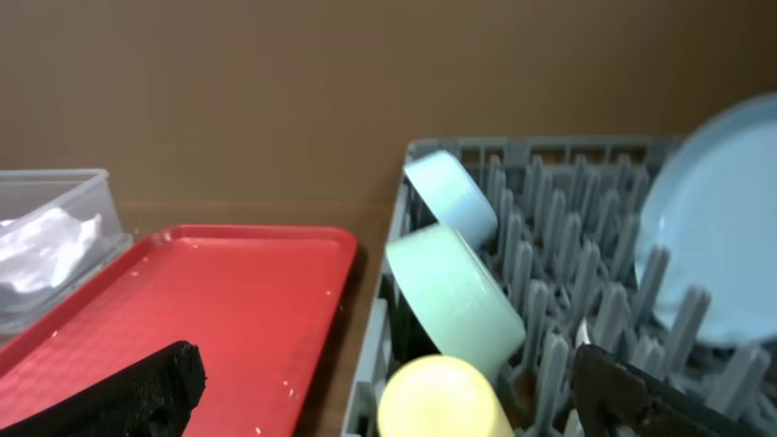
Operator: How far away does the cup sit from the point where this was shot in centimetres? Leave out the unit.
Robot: 18.4
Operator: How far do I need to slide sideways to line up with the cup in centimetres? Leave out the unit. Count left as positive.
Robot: -2.7
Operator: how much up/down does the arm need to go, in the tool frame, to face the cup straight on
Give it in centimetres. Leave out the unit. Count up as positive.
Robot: -8.3
